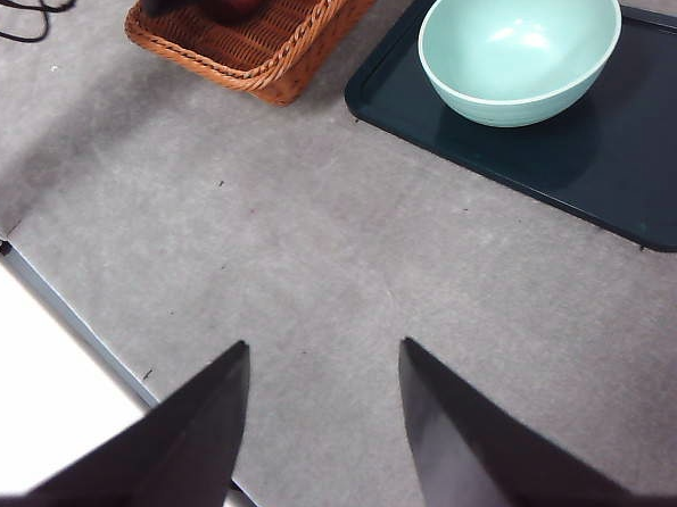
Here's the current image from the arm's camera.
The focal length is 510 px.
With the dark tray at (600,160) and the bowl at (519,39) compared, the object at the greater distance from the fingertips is the bowl.
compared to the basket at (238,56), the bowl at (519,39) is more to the right in this shot.
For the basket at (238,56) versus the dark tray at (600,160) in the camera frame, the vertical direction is up.
